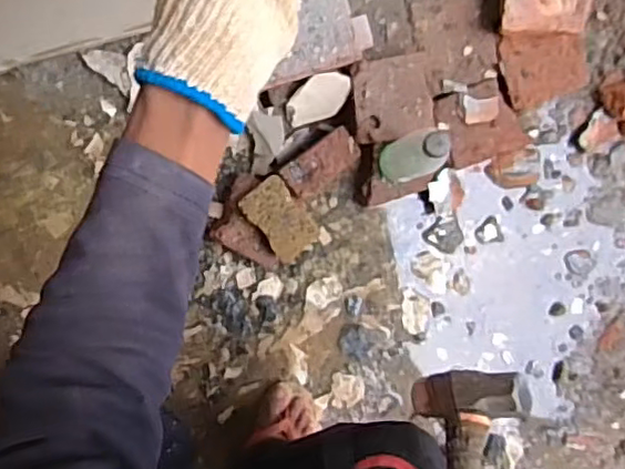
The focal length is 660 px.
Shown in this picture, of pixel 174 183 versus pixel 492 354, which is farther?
pixel 492 354

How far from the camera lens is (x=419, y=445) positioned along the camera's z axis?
0.665 metres

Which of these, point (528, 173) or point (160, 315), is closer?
point (160, 315)

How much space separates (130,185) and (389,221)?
2.393 ft

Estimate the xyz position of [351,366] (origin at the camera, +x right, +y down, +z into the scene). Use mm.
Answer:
(54, 201, 1005)

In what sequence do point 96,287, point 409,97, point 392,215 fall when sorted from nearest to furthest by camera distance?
point 96,287, point 409,97, point 392,215

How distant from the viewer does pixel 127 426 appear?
0.302m

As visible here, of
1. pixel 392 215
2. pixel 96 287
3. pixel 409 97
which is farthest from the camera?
pixel 392 215

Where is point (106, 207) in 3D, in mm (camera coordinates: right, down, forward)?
(-97, -12, 297)

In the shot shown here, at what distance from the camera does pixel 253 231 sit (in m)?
0.919

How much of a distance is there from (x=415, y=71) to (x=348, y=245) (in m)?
0.261

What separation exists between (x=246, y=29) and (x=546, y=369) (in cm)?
88.4

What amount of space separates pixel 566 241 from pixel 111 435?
0.869 meters

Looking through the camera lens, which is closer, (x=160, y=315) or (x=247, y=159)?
(x=160, y=315)

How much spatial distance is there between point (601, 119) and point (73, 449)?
0.921 metres

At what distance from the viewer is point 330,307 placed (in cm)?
99.7

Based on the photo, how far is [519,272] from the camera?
3.361ft

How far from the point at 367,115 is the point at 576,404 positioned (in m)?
0.542

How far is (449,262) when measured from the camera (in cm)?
101.1

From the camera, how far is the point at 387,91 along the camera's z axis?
2.942 ft

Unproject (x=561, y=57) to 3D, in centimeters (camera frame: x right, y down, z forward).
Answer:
(32.0, -23.1, 95.5)

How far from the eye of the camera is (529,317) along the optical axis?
3.392 feet

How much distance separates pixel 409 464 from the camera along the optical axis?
632 millimetres
